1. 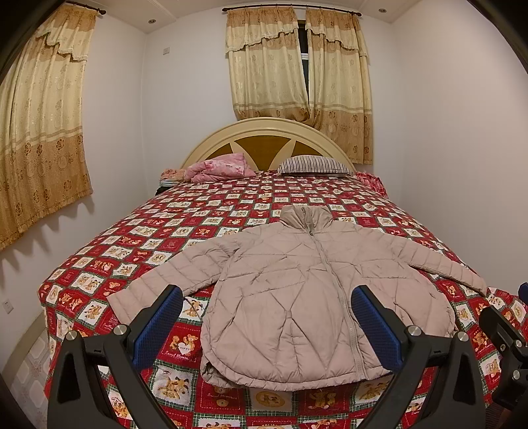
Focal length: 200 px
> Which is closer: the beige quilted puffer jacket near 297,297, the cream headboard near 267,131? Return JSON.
{"estimate": "beige quilted puffer jacket"}
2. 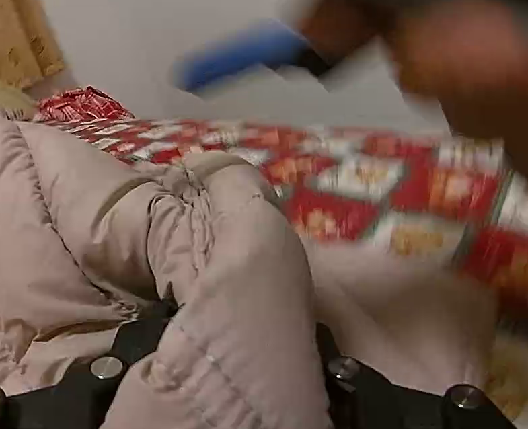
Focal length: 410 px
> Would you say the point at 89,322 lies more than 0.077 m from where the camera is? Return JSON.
{"estimate": true}
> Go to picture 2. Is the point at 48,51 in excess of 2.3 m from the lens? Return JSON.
{"estimate": false}
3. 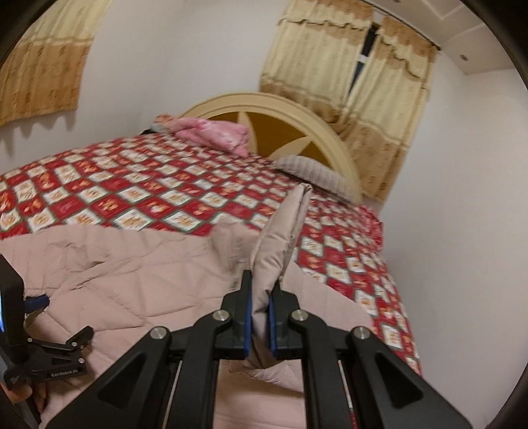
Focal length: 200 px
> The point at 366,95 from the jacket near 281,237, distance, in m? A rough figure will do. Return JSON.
{"estimate_m": 1.8}
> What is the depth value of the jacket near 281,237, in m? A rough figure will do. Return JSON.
{"estimate_m": 0.1}
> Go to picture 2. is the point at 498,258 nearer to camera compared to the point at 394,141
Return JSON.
{"estimate": true}
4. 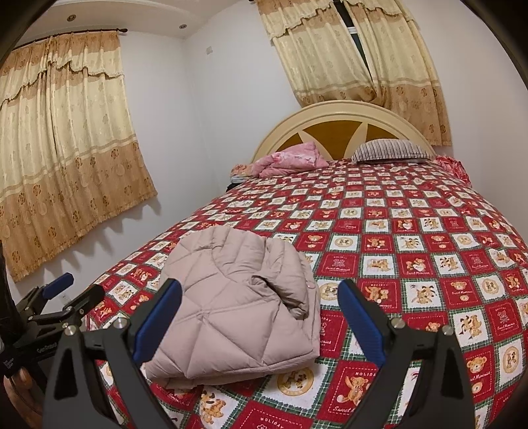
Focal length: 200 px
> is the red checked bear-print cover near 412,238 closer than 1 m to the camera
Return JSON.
{"estimate": true}
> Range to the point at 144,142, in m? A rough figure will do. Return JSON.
{"estimate_m": 1.6}
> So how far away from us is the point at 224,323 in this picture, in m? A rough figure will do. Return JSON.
{"estimate_m": 0.2}
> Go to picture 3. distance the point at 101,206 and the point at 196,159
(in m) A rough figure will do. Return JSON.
{"estimate_m": 0.6}
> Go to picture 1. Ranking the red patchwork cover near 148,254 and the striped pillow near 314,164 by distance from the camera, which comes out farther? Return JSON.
{"estimate": "striped pillow"}
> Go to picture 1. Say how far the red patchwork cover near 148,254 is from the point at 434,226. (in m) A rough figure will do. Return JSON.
{"estimate_m": 2.1}
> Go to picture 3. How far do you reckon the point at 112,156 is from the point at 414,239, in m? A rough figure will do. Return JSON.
{"estimate_m": 2.2}
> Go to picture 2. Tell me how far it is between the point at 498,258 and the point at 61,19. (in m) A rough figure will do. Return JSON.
{"estimate_m": 1.9}
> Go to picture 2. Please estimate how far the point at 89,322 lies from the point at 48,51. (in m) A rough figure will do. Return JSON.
{"estimate_m": 1.8}
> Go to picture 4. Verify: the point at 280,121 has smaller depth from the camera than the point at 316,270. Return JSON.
{"estimate": false}
